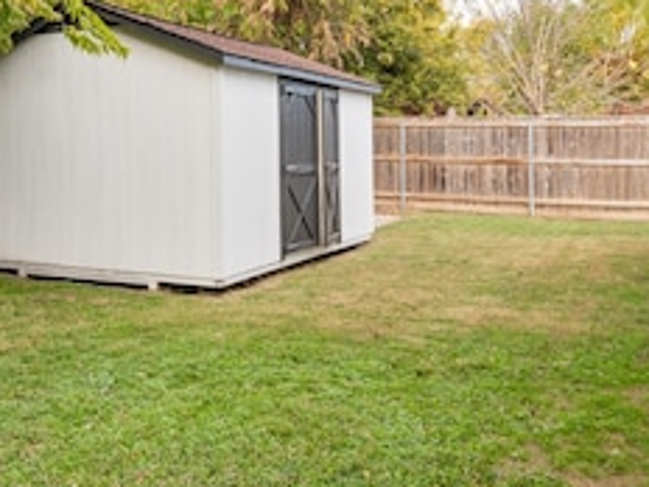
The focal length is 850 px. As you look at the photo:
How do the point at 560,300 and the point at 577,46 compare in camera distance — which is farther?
the point at 577,46

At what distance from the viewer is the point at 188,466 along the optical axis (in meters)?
3.42

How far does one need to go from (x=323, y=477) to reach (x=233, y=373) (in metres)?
1.50

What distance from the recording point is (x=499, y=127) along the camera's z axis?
595 inches

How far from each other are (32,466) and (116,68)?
4872mm

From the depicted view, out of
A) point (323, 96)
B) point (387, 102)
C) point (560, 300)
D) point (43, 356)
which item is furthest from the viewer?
point (387, 102)

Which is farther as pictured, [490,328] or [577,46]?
[577,46]

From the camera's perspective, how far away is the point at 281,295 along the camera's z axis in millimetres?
7396

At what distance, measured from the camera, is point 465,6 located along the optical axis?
21882 millimetres

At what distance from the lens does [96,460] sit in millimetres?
3401

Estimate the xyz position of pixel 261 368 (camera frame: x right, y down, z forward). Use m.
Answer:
(-0.38, 0.70, 4.96)

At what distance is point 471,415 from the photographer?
4283 millimetres

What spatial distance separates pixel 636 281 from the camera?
27.9 ft

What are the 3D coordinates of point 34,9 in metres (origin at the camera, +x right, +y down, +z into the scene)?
(-1.94, -1.58, 5.44)

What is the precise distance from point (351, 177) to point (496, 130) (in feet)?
17.6

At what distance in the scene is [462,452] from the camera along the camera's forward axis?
3.79 metres

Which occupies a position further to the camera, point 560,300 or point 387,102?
point 387,102

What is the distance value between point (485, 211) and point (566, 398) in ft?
35.6

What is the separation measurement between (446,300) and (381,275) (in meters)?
1.33

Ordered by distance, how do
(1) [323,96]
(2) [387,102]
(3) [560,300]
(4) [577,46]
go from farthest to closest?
(4) [577,46], (2) [387,102], (1) [323,96], (3) [560,300]

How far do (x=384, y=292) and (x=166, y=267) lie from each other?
1868mm

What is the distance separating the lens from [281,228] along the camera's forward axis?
8.57m

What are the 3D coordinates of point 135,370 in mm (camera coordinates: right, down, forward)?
(-1070, 721, 4765)
